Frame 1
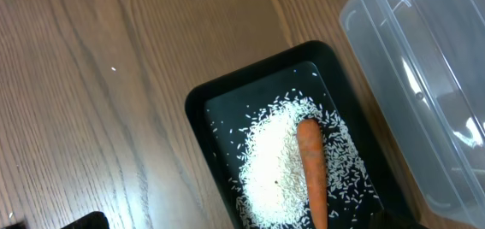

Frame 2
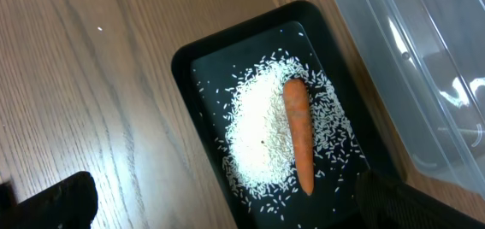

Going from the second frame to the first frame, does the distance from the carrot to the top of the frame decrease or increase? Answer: increase
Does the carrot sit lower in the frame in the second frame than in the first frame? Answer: no
